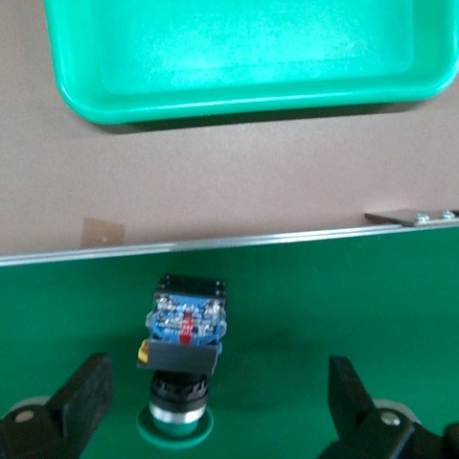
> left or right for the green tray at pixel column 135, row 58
left
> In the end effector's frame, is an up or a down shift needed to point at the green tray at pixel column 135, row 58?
up
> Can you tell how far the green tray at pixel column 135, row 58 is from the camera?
about 0.246 m
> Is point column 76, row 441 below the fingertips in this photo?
yes
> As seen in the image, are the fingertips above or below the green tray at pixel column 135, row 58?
below
